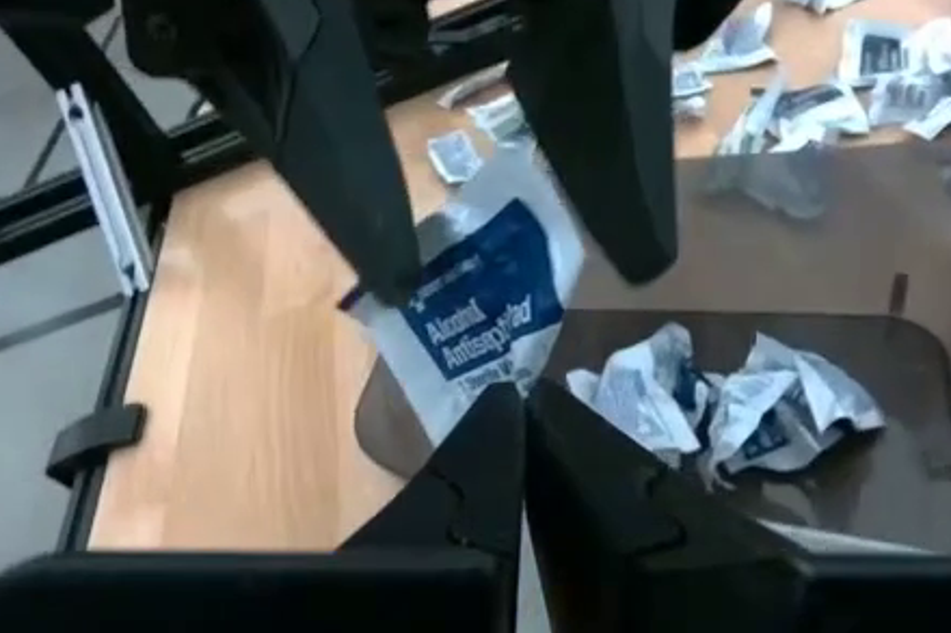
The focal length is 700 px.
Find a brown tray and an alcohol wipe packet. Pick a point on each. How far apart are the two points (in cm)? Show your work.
Brown tray: at (874, 281), depth ~ 29.0 cm
Alcohol wipe packet: at (467, 338), depth ~ 10.8 cm
Offset in the image plane ~ 17.5 cm
Depth offset = 29.0 - 10.8 = 18.2 cm
Total distance = sqrt(offset in the image plane**2 + depth offset**2) = sqrt(17.5**2 + 18.2**2) = 25.2 cm
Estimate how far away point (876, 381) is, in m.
0.262
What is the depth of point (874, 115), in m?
0.349
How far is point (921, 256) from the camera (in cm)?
29.1
